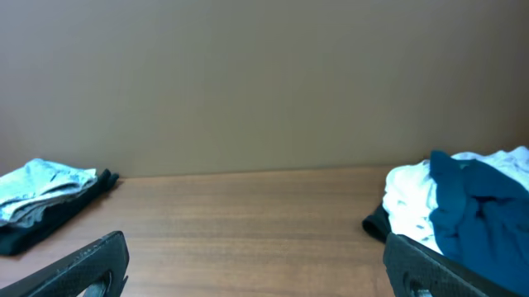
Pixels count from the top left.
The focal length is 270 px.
the blue garment at (480, 217) horizontal offset from tool tip	0.304 m right
left or right from the jaws to the black garment at (375, 223)	Right
the blue garment at (480, 217) offset from the fingertips along pointing direction	0.228 m
required lateral move for the white cloth at (410, 200)	Right
the black garment at (375, 223) ahead of fingertips along the gripper's pointing direction	0.247 m
forward fingertip travel left to the white cloth at (410, 200)	0.299 m
